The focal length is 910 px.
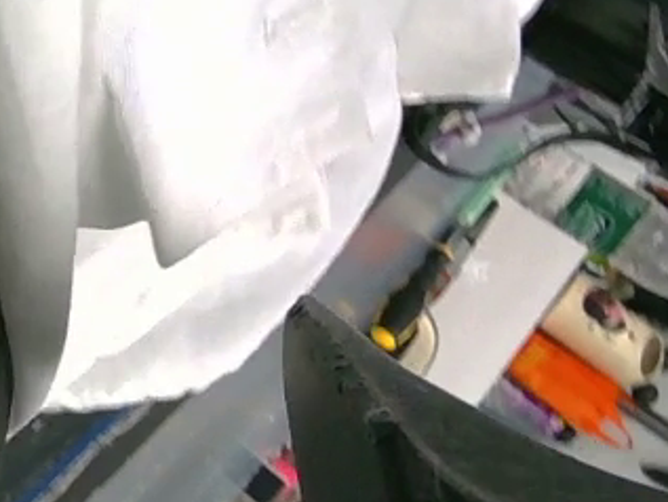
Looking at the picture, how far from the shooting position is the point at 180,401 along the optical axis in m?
0.361

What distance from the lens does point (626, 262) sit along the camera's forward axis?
866mm

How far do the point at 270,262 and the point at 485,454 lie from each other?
0.093 m

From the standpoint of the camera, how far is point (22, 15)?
93mm

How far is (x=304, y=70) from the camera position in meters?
0.156

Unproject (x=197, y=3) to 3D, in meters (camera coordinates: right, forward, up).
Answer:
(-0.020, 0.126, 0.035)

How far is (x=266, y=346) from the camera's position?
44.8 centimetres

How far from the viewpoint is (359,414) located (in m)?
0.094

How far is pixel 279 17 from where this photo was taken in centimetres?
14.4

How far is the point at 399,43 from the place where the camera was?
0.198m

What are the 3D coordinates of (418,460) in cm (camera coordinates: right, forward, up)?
(0.7, 8.1, -1.8)

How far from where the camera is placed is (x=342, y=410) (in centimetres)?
10.0

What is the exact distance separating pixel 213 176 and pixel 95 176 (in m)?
0.022

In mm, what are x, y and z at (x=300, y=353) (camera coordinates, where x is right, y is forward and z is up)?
(-5, 125, -14)
